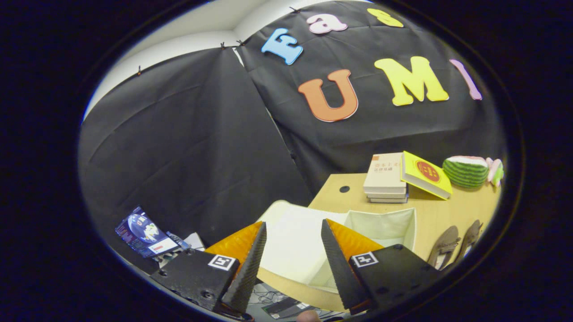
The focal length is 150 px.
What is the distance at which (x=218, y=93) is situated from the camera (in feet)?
2.42

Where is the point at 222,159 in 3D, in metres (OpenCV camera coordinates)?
(-0.428, -0.052, 0.833)

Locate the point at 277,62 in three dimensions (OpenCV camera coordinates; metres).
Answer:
(-0.093, -0.767, 0.705)

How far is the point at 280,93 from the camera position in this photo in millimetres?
812

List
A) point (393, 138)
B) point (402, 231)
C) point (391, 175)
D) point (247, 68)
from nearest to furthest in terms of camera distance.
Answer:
point (402, 231) → point (391, 175) → point (393, 138) → point (247, 68)

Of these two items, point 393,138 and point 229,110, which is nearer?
point 393,138

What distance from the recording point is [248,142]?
89.4 cm

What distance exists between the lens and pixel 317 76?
64.4cm

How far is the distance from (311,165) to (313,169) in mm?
36

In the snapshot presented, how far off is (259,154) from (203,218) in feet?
2.11

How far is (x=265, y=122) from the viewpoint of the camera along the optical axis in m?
0.92

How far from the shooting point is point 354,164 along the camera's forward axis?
2.627 feet

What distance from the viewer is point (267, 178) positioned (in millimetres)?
987

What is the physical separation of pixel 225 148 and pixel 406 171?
927 mm

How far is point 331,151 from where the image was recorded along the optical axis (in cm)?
84.6

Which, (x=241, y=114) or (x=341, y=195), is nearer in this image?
(x=341, y=195)

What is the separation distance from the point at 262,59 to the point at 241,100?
385 mm
